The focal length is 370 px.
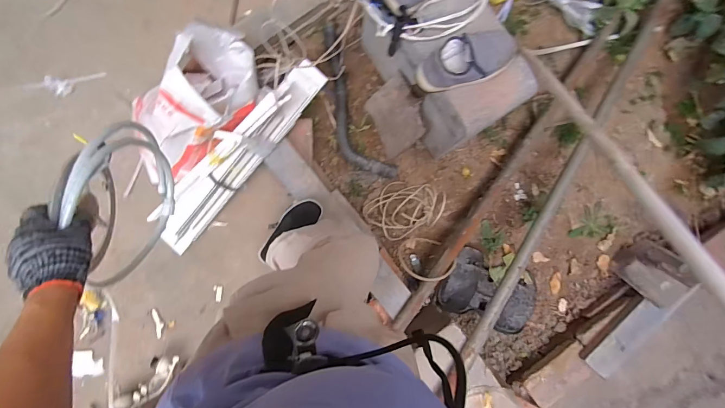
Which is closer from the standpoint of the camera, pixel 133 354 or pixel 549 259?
pixel 133 354

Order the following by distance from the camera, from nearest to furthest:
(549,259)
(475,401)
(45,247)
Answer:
(45,247) → (475,401) → (549,259)

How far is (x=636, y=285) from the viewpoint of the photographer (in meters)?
1.219

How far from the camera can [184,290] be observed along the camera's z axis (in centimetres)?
116.5

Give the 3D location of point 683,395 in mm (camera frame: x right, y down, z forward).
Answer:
(1139, 679, 1319)

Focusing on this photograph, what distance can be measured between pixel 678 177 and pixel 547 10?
0.725m

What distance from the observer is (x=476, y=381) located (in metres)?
1.002

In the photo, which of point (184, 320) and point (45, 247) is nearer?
point (45, 247)

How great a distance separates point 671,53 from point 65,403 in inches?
64.53

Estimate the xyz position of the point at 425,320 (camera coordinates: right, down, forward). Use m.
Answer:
(0.182, 0.339, 1.081)

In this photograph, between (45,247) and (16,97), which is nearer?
(45,247)

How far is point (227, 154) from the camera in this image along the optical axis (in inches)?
39.87

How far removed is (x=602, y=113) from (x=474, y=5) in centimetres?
52.6

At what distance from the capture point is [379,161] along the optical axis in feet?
4.026

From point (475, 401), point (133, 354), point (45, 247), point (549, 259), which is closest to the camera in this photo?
point (45, 247)

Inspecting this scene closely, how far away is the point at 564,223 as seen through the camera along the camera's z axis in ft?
4.145

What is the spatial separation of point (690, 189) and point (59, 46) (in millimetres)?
2111

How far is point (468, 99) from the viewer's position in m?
0.863

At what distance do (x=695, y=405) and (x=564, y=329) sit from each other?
57.7 centimetres

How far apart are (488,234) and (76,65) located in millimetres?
1414

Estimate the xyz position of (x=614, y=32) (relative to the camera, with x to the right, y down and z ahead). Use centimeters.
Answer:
(78.5, -53.6, 116.1)

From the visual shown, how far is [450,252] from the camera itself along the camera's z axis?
45.08 inches

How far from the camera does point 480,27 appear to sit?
84.2 cm
